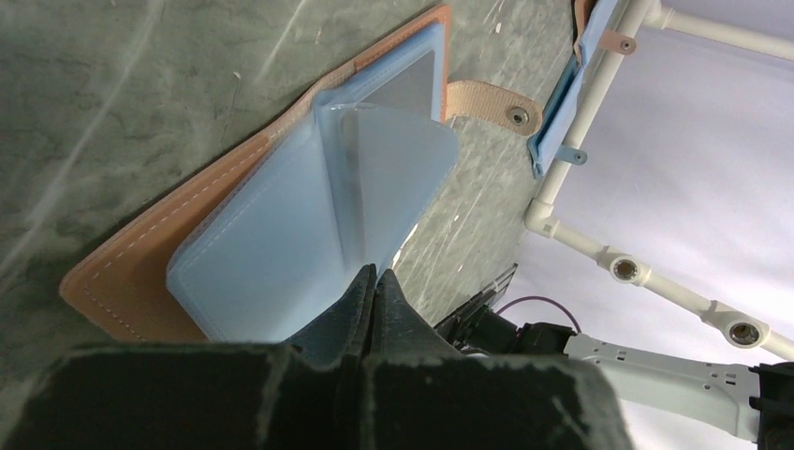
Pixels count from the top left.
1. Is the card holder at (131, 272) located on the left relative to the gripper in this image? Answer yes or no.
Yes
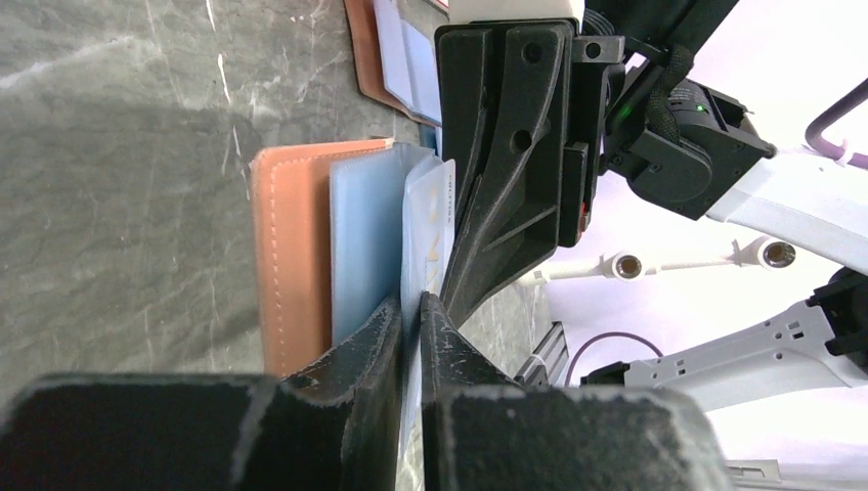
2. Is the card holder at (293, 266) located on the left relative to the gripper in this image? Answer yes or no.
Yes
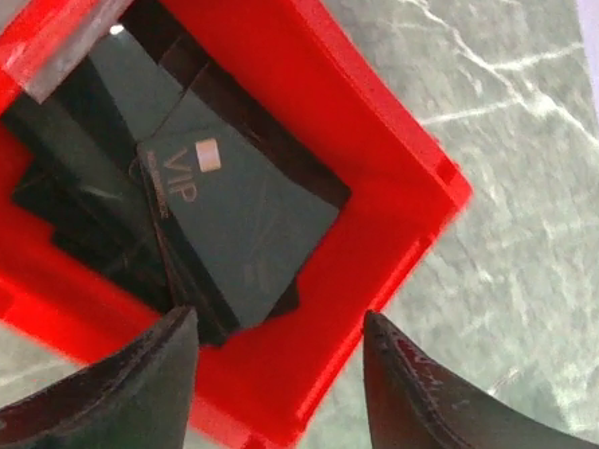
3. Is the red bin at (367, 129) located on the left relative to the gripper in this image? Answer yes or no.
No
